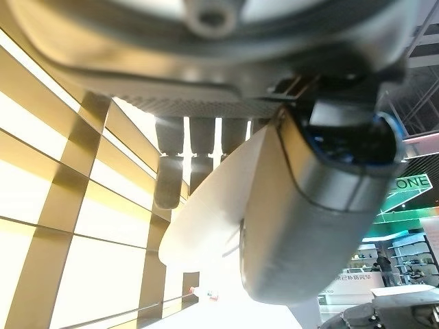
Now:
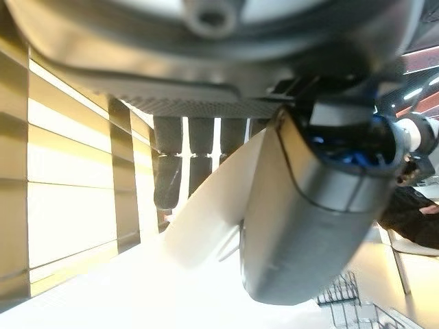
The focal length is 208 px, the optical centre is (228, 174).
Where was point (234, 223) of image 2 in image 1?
moved
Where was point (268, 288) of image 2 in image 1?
on the gripper
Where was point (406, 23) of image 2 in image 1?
on the gripper
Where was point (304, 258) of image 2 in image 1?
on the gripper
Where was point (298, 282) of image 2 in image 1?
on the gripper
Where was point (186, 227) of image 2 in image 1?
moved
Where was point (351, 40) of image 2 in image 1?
on the gripper
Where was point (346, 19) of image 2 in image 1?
on the gripper
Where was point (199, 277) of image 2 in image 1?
out of view
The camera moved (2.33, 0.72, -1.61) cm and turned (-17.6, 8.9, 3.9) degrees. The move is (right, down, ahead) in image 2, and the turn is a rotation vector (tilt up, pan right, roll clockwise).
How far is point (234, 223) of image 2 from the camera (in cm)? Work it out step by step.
Same point in image 1: it moved, so can't triangulate
Depth: about 8.9 cm
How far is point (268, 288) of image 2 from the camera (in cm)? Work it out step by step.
Same point in image 1: it moves with the camera, so can't triangulate
Depth: about 7.5 cm
